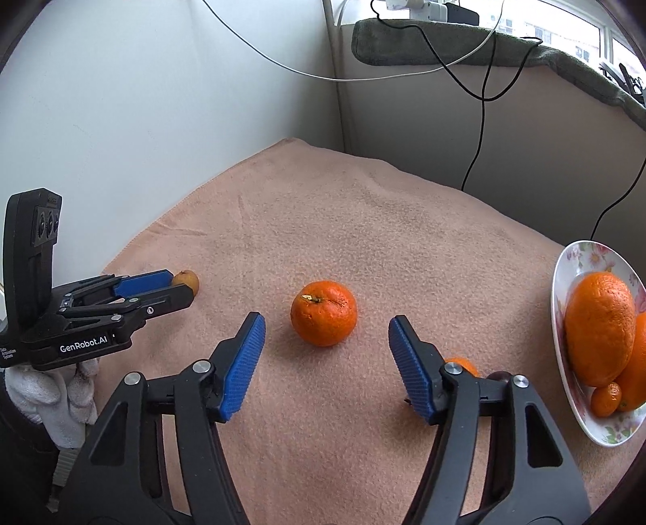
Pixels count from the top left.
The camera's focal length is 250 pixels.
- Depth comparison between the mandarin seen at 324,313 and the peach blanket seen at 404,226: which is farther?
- The more distant is the peach blanket.
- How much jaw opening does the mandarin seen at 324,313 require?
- Approximately 3.9 cm.
